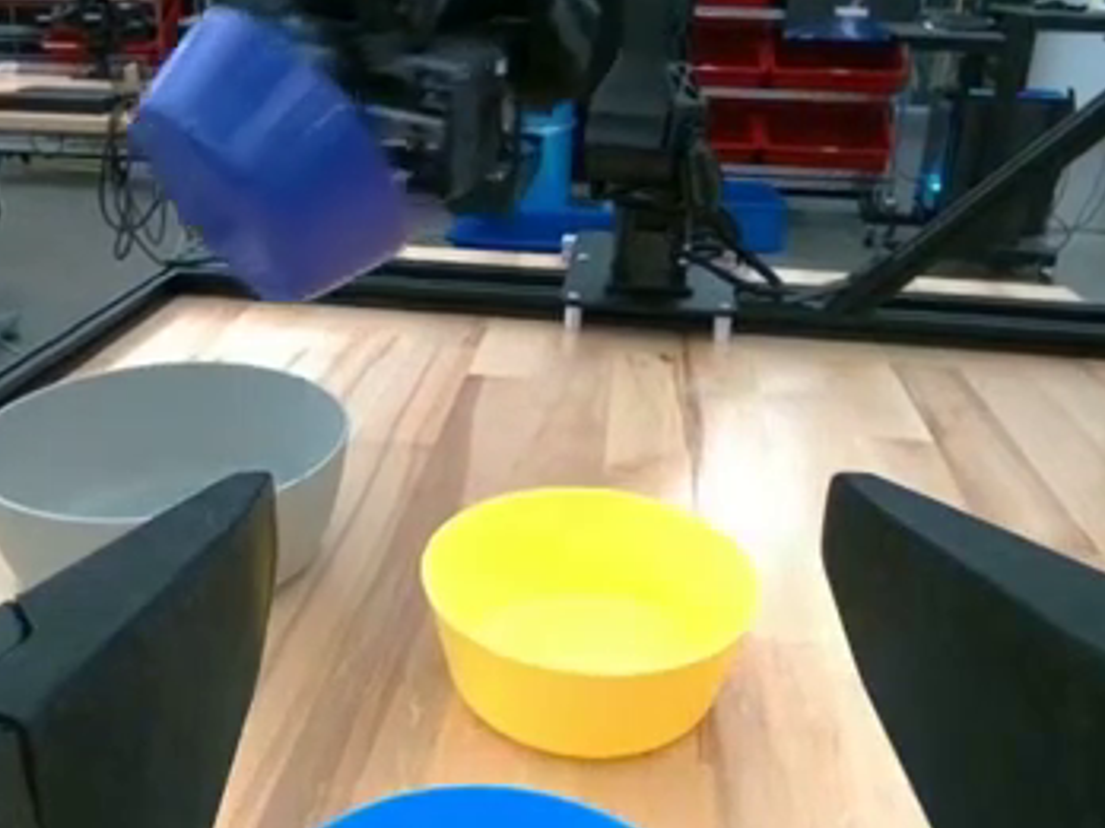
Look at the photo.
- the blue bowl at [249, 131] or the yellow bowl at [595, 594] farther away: The yellow bowl
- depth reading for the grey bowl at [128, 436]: 0.49 m
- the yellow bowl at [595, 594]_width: 0.11 m
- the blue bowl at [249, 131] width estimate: 0.10 m
